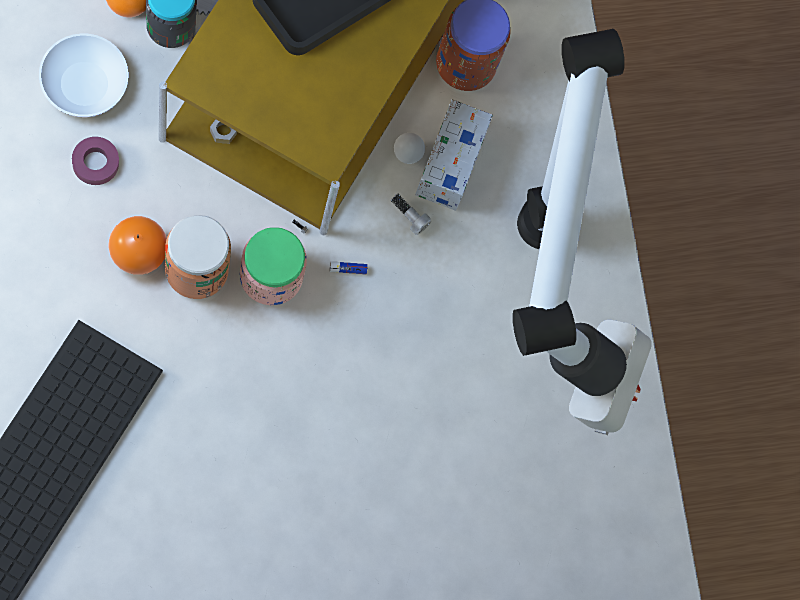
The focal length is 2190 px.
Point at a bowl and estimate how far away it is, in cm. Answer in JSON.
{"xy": [83, 75], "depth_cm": 298.2}
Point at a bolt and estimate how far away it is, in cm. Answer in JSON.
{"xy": [412, 215], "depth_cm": 296.1}
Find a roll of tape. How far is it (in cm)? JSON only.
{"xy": [89, 148], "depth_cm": 294.0}
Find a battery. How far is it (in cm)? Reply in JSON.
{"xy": [348, 267], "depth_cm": 294.0}
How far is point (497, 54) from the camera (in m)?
2.926
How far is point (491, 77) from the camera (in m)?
3.023
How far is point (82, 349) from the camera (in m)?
2.871
